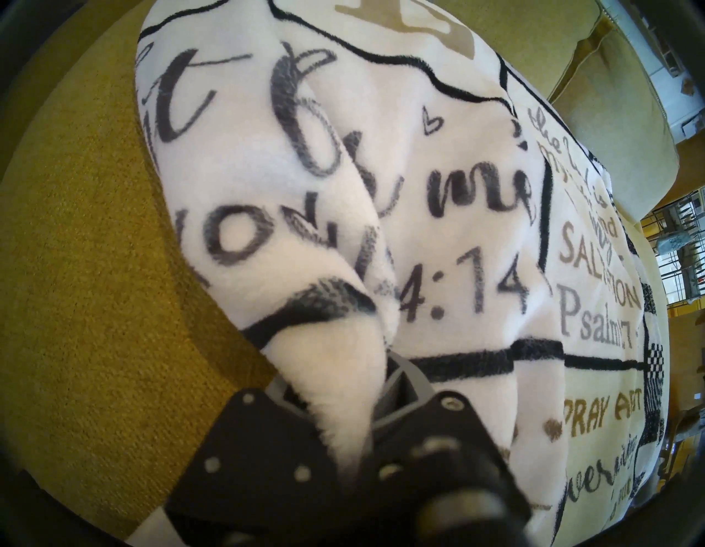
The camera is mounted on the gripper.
**Is the spot at pixel [562, 123] nearer to the camera than the spot at pixel [263, 90], or the other way round?**
spot at pixel [263, 90]

**What's the distance from my viewpoint to the spot at pixel [563, 98] (m)? Just the number.**
0.406

**Tell me how far it is between the spot at pixel [563, 98] and the spot at pixel [184, 188]. Give it in m. Just the number.**
0.632

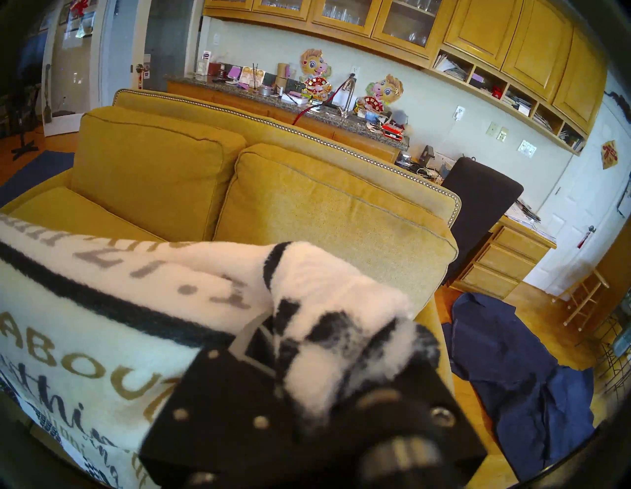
**Is the spot at pixel [198, 47] nearer to the camera than the spot at pixel [227, 192], or the other way round?**
spot at pixel [227, 192]

**What's the distance from my viewpoint to the spot at pixel [379, 71] (m)? Just the number.**
1.717

**Tell me how far it is between the spot at pixel [205, 73] and the spot at pixel [111, 74]. Give it in m. Just the number.**
1.789

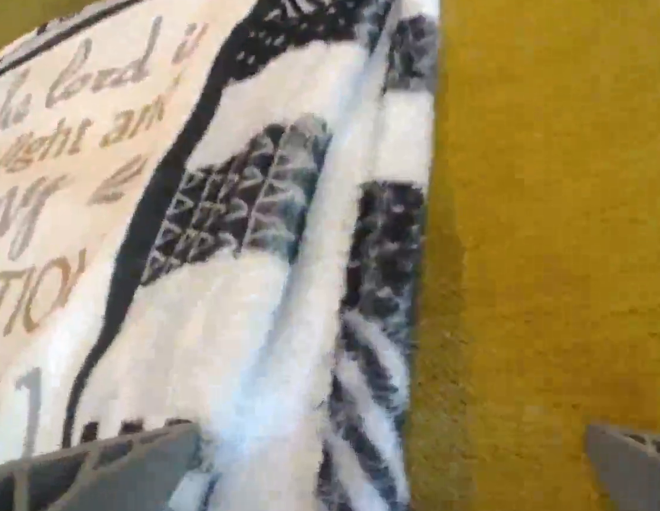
**Is the spot at pixel [4, 264] nearer to the camera than the spot at pixel [267, 172], or the other way round?**
spot at pixel [267, 172]

**What's the distance from my viewpoint to the spot at pixel [157, 79] (m)? Just the number.**
0.299

**Tell me how far it is between the spot at pixel [267, 172] and the spot at pixel [157, 79]. Give it in m. Just the number.**
0.162

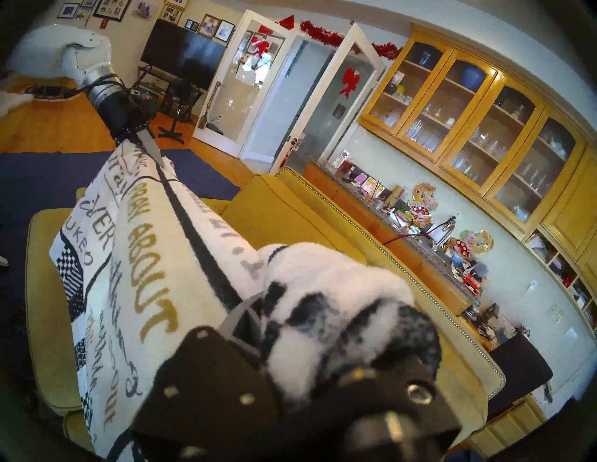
**Is the spot at pixel [498, 276] nearer to the camera than the spot at pixel [88, 113], or the other way round?**
spot at pixel [498, 276]

**What's the distance from my viewpoint to the spot at pixel [360, 94] (m)? Just the number.**
2.232

**Tell me how far it is between the spot at pixel [354, 138] and the spot at pixel [224, 100]. Give it in m. Just the number.**
2.149

